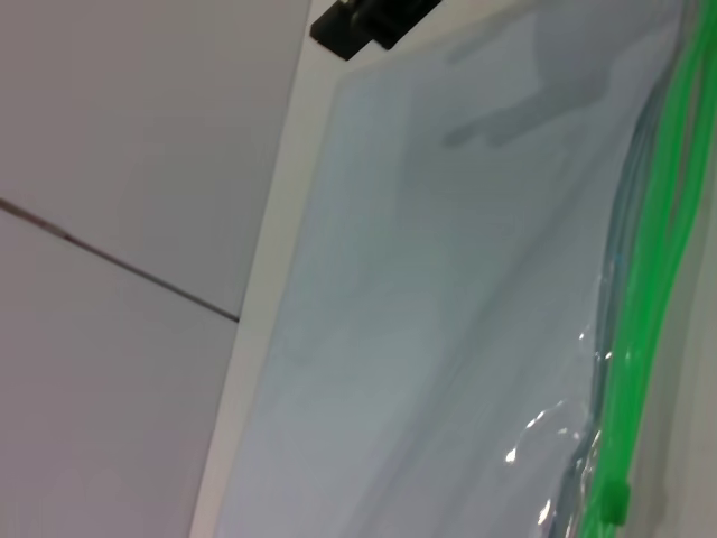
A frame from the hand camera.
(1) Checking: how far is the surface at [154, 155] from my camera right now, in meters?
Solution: Roughly 0.403 m from the viewpoint.
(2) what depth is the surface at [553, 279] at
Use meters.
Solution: Roughly 0.288 m.
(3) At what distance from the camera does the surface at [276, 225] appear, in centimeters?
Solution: The depth is 45.4 cm.
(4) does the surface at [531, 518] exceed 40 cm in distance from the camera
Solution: Nope
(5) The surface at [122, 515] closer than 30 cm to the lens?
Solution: Nope
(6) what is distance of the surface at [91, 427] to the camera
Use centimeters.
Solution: Roughly 35.0 cm.
